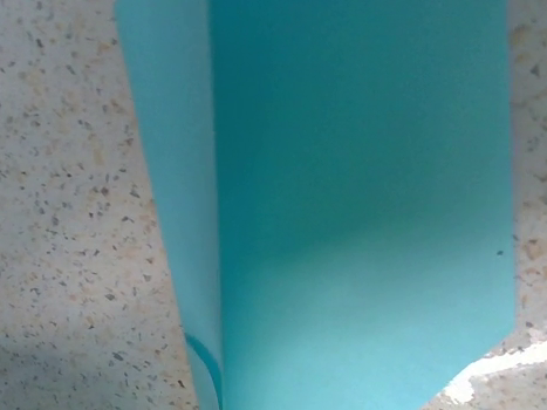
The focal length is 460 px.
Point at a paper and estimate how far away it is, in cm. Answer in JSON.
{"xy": [326, 125], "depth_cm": 11.3}
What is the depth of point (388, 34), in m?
0.101
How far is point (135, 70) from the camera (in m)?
0.134
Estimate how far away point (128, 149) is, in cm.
14.5
